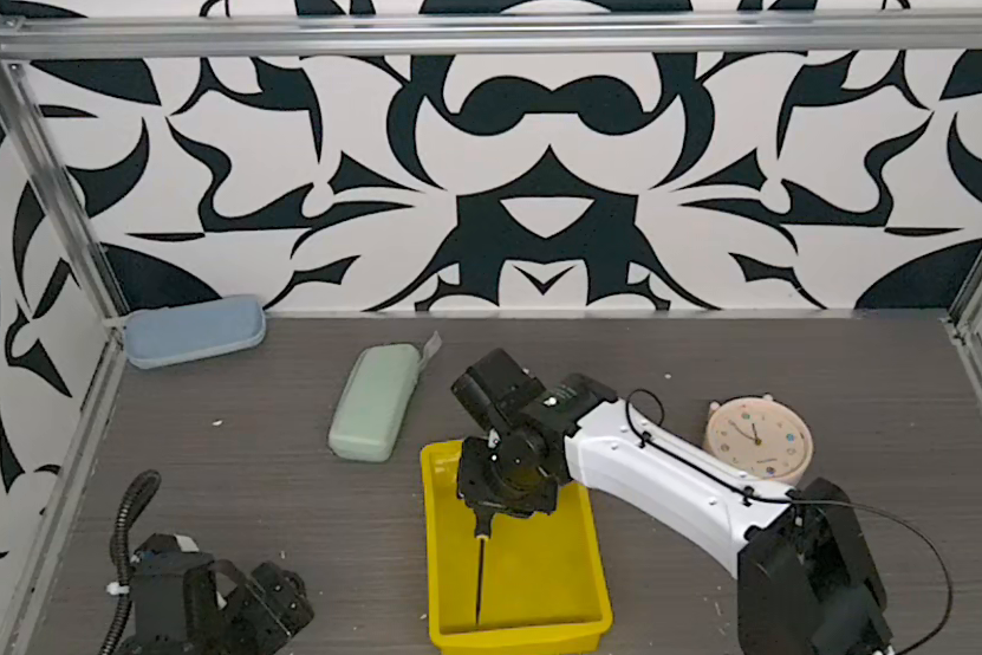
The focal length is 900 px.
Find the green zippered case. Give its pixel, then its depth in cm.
(371, 413), 108.5 cm
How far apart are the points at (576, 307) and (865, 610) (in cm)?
73.2
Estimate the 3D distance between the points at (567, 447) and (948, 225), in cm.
75.2
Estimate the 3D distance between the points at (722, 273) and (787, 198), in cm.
13.6
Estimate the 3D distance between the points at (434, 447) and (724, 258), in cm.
49.4
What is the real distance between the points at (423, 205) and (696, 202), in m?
0.350
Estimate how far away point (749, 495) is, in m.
0.622
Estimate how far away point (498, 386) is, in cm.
79.5
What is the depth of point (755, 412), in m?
1.098
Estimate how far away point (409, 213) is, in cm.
115.7
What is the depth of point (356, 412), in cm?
109.6
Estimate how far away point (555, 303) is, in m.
1.264
